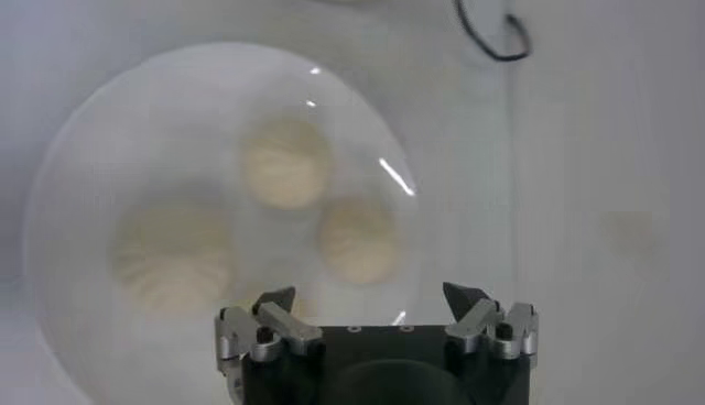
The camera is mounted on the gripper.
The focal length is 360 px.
Of the two, pixel column 400, row 189 and pixel column 148, row 312, the farther is pixel column 400, row 189.
Of the two, pixel column 544, row 287 and pixel column 375, row 77, the farther is pixel column 544, row 287.
Of the two, pixel column 60, row 286 and pixel column 345, row 360, the farther is pixel column 60, row 286.
The distance from the camera to pixel column 389, row 143 comes out to 14.6 inches.
